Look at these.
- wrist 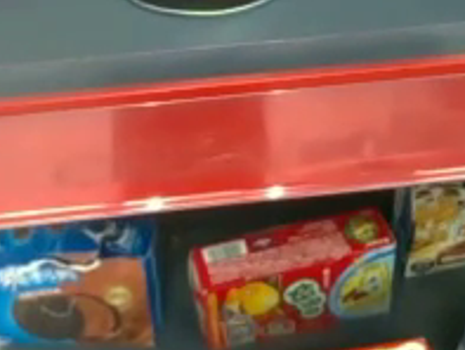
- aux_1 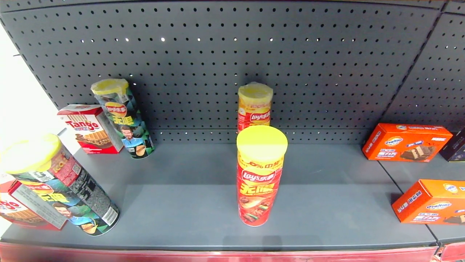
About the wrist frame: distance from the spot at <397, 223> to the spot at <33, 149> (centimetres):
40.2
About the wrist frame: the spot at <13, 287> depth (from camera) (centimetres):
54.3
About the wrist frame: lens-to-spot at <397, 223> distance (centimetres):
57.9
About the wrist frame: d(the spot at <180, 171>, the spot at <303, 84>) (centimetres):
4.4
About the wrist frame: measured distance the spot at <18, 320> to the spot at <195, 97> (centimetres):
39.4
